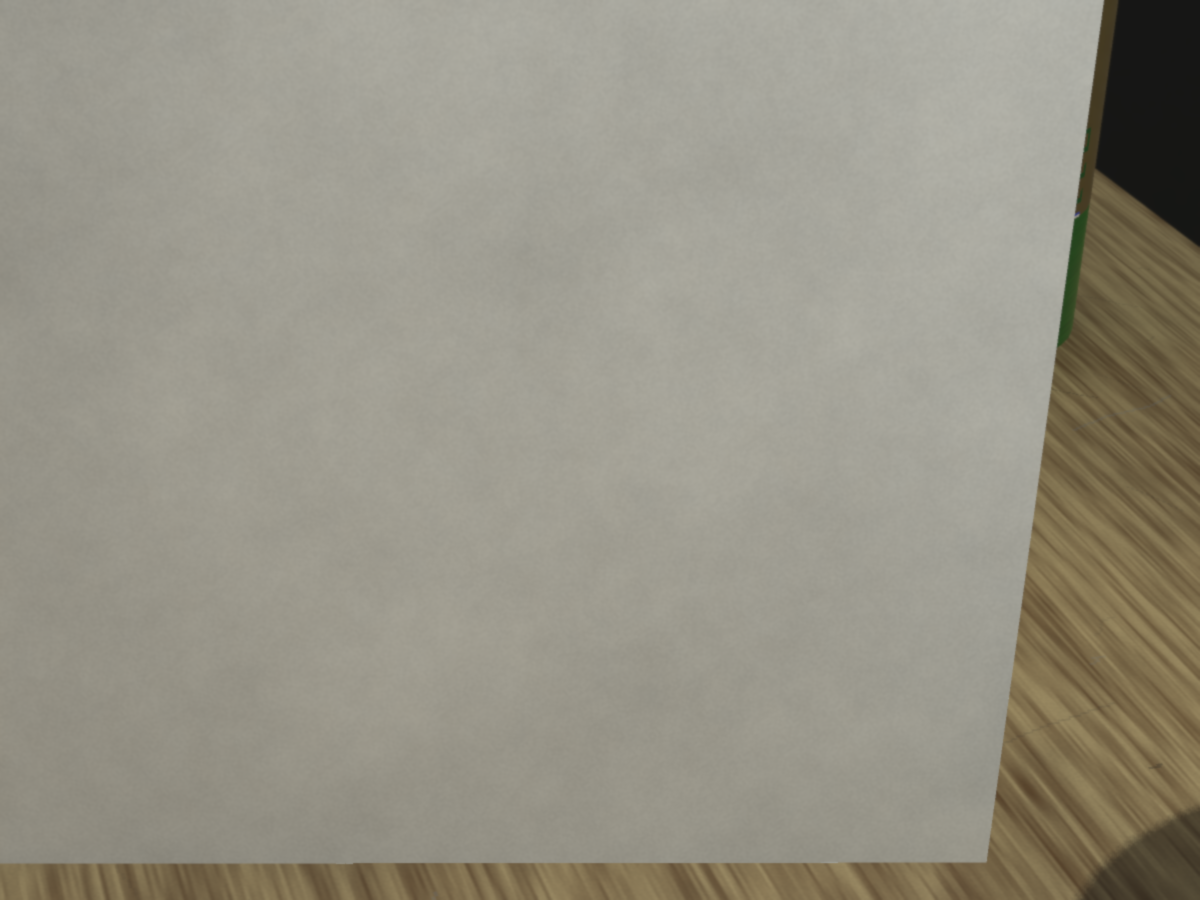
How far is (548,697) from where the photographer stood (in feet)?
1.672

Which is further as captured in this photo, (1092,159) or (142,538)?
(1092,159)

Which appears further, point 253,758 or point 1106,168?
point 1106,168

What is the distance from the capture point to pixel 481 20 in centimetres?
44.8

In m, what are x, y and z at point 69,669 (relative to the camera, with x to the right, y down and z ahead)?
(-0.100, 0.041, 0.499)

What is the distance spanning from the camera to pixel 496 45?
1.478ft

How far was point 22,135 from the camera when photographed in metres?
0.452

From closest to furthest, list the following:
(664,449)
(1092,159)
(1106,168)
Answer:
(664,449) < (1092,159) < (1106,168)

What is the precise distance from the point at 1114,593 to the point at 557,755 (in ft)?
0.592

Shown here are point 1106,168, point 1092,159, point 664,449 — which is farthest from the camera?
point 1106,168

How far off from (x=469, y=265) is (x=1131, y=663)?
217 millimetres

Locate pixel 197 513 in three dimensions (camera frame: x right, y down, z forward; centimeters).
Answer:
(-7.4, 1.2, 48.7)

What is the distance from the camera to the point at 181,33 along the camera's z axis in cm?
44.6

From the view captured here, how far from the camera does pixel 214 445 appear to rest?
0.481m

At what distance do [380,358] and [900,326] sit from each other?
3.70 inches

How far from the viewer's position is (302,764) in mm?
512

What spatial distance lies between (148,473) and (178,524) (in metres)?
0.012

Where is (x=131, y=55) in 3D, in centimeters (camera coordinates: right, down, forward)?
(-7.9, -6.6, 44.7)

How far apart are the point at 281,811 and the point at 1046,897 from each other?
0.152 metres

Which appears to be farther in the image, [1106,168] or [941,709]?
[1106,168]

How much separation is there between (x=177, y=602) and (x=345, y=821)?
0.058 metres

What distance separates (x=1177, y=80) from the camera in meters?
2.198

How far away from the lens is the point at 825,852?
0.530 meters
